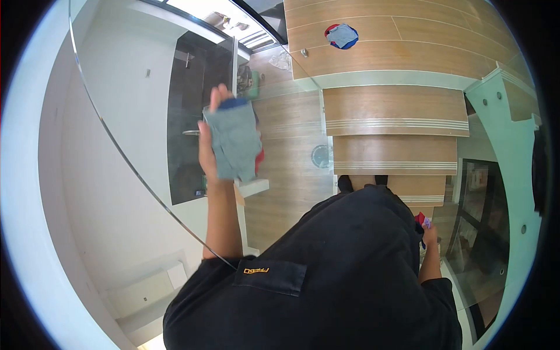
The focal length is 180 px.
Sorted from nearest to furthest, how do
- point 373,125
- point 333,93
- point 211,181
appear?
point 211,181
point 373,125
point 333,93

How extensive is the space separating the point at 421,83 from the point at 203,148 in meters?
1.043

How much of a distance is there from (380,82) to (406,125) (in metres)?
0.263

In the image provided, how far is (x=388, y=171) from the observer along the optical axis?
0.957m

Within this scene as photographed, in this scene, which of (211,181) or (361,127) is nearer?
(211,181)

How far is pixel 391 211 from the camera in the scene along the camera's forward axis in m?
0.349

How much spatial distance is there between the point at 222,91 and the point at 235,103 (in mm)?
39

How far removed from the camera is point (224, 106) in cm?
29.1

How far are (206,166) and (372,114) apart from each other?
0.861 meters

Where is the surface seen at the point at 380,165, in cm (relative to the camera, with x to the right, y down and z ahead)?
(66.4, -3.6, 96.3)

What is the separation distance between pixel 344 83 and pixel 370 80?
0.151 metres

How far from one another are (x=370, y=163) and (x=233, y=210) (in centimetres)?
95.0

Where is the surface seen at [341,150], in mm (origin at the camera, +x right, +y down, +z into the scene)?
(441, -133, 1093)

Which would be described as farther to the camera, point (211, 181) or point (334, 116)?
point (334, 116)

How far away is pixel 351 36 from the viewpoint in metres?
0.608

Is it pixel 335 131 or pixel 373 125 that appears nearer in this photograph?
pixel 373 125

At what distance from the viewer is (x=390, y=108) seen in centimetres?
74.1

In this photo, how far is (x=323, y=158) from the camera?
2.168 m

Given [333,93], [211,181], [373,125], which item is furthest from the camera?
[333,93]

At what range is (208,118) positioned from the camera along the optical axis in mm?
268

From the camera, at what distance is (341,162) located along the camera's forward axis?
1121 mm

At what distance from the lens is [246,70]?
239.0 cm

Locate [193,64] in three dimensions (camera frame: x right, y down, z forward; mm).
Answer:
(-1147, -1541, 2067)
